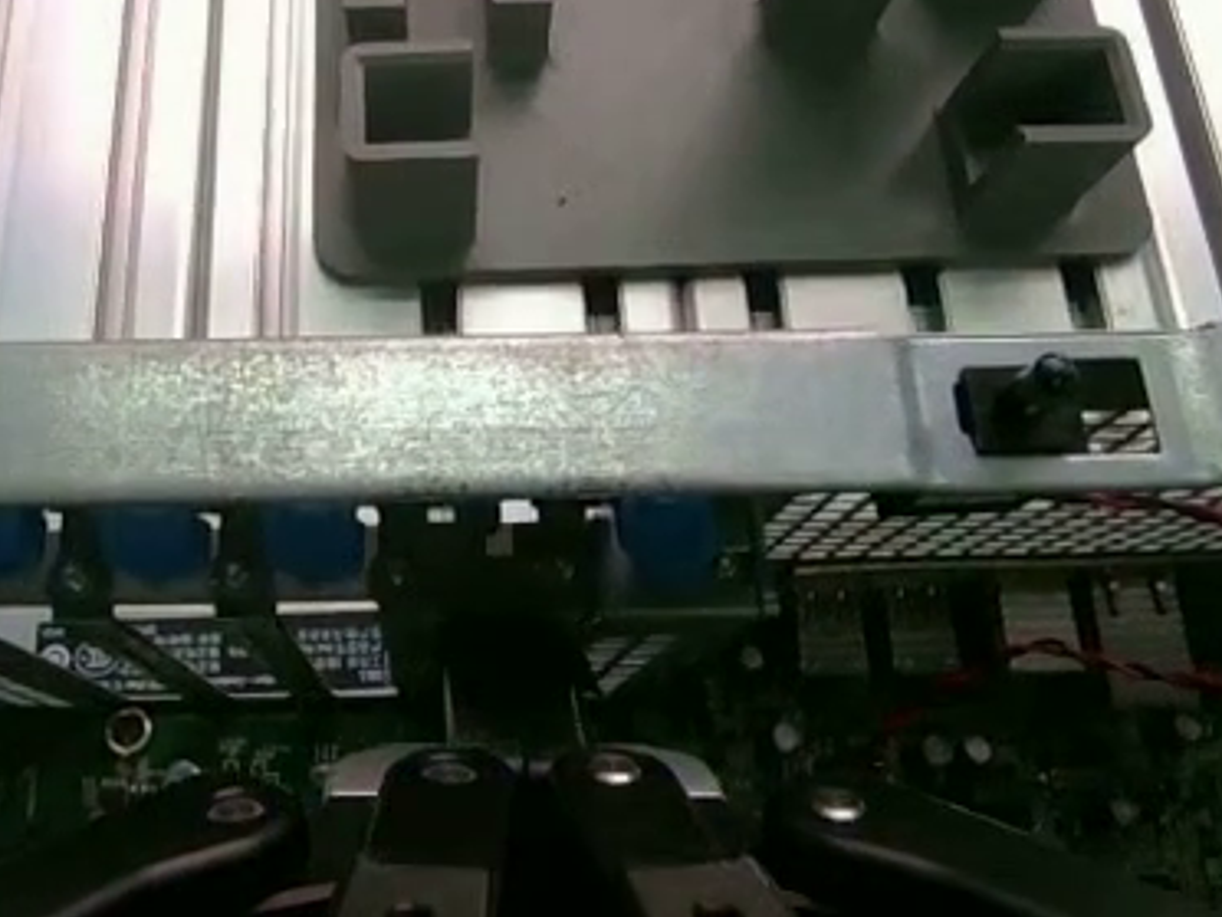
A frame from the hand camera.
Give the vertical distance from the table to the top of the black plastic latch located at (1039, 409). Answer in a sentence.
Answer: Its top is 178 mm up.
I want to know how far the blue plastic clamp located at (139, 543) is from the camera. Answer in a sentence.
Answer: It's 152 mm away.
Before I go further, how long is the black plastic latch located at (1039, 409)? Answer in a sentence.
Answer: It's about 13 mm long.
